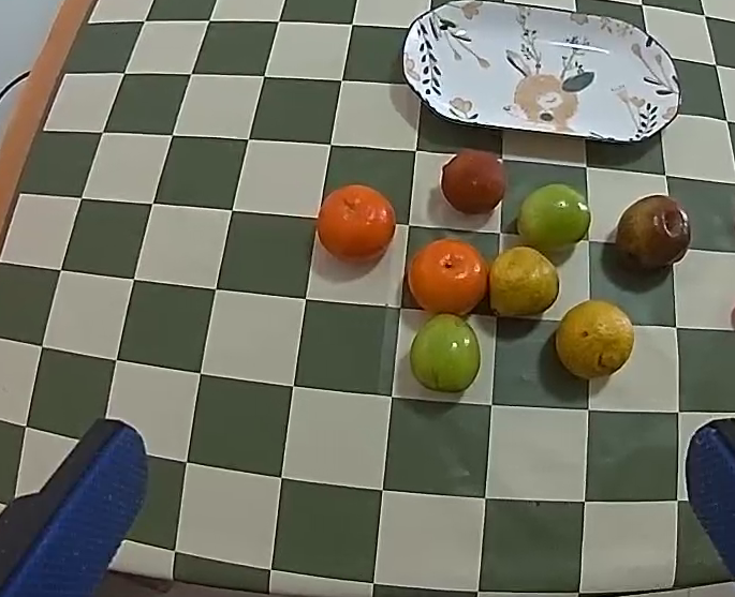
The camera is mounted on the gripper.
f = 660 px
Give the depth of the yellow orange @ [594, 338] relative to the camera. 0.480 m.
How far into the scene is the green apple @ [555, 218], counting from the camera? 0.523 m.
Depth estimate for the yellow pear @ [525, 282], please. 0.504 m.
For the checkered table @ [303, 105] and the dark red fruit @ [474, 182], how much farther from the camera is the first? 0.093 m.
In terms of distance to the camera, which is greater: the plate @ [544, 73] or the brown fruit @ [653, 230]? The plate.
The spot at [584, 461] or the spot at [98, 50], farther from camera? The spot at [98, 50].
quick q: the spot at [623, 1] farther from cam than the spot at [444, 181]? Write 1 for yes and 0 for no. 1
